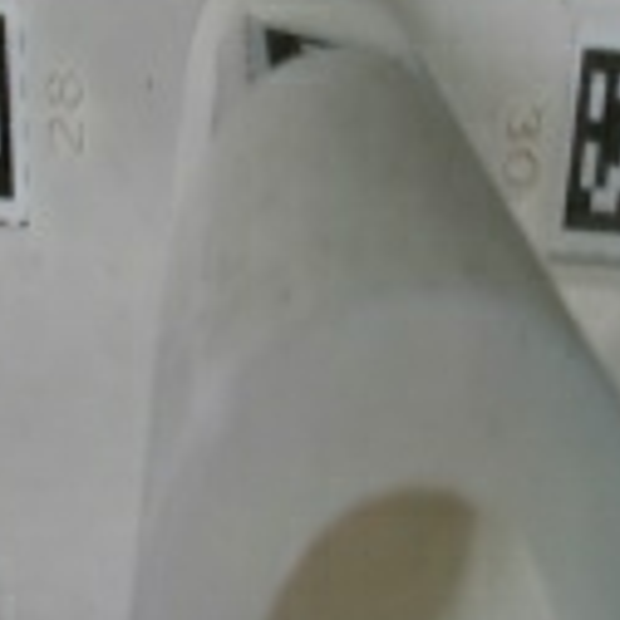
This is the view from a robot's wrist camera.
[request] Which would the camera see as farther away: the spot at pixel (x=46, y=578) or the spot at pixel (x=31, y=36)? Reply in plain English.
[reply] Of the spot at pixel (x=46, y=578) and the spot at pixel (x=31, y=36), the more distant from the viewpoint is the spot at pixel (x=46, y=578).
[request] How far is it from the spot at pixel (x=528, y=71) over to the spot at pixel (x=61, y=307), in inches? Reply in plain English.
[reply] The real-world distance between the spot at pixel (x=528, y=71) and the spot at pixel (x=61, y=307) is approximately 3.6 inches.
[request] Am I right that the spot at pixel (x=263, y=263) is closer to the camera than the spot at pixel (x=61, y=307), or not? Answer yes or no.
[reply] yes
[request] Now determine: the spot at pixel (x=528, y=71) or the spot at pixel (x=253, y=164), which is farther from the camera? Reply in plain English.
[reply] When the spot at pixel (x=528, y=71) and the spot at pixel (x=253, y=164) are compared by camera distance, the farther is the spot at pixel (x=528, y=71).
